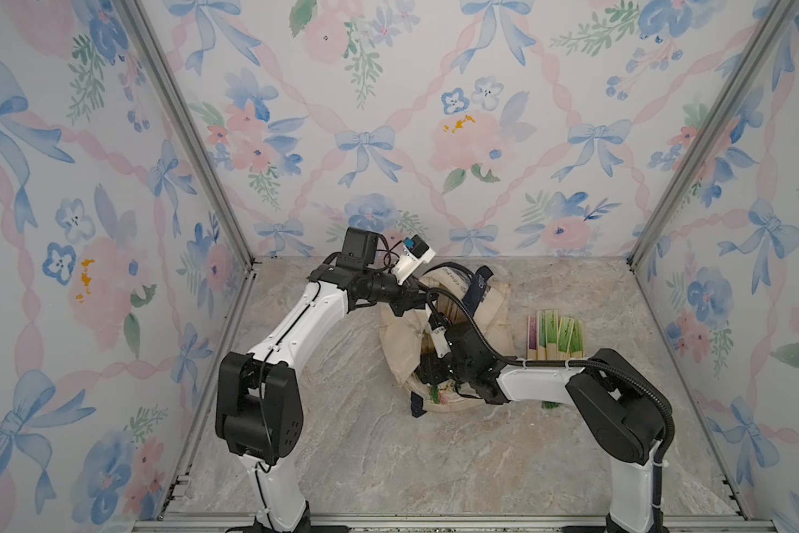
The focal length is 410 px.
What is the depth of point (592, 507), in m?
0.808
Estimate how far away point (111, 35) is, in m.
0.732
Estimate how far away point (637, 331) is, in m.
1.075
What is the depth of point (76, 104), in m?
0.640
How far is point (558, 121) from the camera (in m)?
0.945
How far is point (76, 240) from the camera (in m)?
0.630
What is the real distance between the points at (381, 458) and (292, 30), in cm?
88.9
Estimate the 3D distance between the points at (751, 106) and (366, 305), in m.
0.899
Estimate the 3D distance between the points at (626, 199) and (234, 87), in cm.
101.3
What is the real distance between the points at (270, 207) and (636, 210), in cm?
102.2
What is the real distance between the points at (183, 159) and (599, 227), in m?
1.113
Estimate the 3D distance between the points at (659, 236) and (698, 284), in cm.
21.4
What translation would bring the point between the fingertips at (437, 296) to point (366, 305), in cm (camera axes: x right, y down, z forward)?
-14.0, 2.0, -4.9
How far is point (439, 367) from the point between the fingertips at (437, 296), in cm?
15.5
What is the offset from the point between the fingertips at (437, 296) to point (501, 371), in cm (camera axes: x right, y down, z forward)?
10.9, 13.5, -11.6
